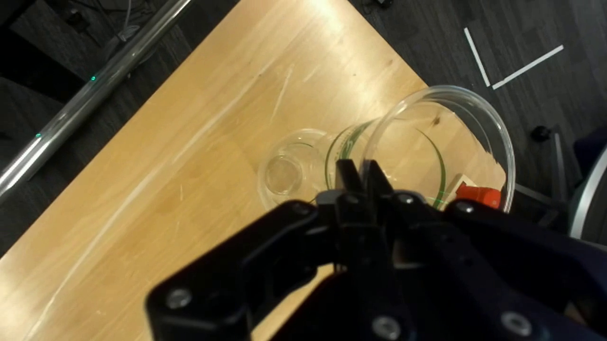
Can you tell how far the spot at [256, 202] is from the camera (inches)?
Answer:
approx. 17.1 in
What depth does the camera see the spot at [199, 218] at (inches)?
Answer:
approx. 16.4 in
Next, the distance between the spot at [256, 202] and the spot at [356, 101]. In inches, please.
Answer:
approx. 7.5 in
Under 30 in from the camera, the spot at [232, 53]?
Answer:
yep
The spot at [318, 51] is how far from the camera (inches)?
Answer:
approx. 18.0 in
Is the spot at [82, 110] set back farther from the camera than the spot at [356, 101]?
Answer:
nope
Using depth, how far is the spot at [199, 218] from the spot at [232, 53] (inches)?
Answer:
approx. 8.1 in
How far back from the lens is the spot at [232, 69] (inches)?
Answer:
approx. 16.8 in
